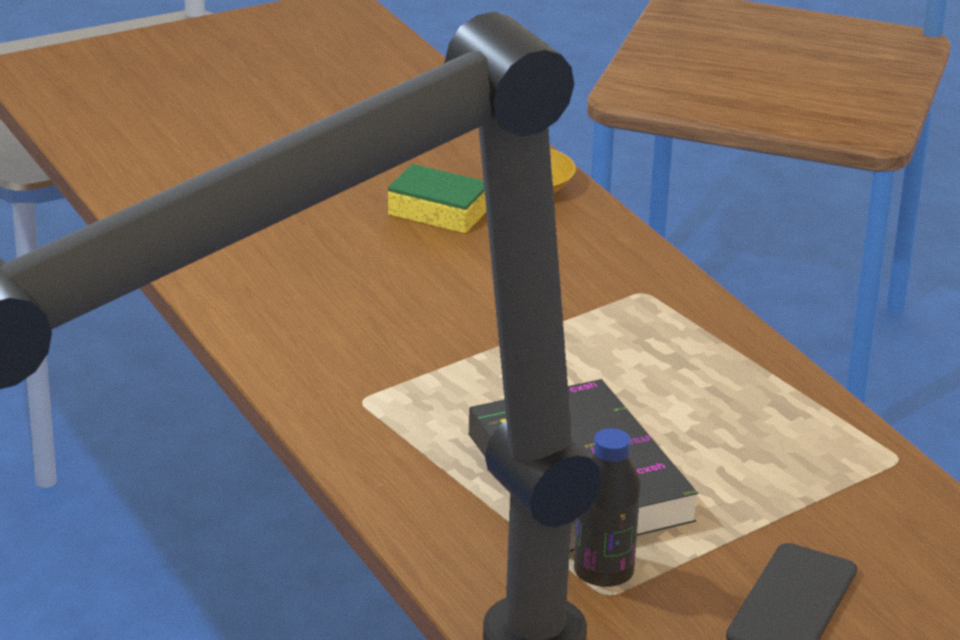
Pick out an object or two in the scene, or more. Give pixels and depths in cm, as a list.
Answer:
- bottle (610,516): 205.1 cm

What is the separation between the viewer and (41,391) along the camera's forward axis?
10.448 ft

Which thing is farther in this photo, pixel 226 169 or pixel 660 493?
pixel 660 493

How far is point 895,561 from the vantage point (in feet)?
7.00

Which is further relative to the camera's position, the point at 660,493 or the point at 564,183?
the point at 564,183

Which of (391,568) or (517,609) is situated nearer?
(517,609)

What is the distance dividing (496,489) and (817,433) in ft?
1.05

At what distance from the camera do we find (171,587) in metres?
3.09

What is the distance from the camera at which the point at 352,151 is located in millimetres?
1622

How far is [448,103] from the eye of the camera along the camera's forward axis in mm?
1659

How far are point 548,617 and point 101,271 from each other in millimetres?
587

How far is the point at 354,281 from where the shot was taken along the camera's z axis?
2520mm

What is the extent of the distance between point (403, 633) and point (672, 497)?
0.94 metres

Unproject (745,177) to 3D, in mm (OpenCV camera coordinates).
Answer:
(444, -238, 4071)

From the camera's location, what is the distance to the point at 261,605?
10.040 ft

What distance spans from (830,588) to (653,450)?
22.2 centimetres

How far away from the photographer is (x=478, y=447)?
2263mm

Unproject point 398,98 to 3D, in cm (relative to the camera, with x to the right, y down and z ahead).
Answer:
(-5.5, -15.0, 164.8)
